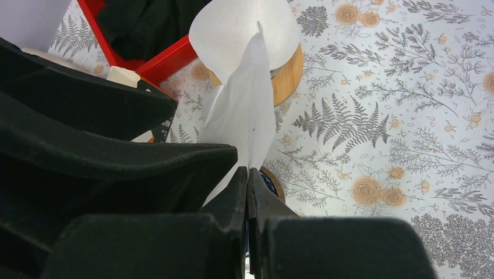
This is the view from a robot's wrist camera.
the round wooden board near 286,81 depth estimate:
0.306 meters
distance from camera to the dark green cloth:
0.458 meters
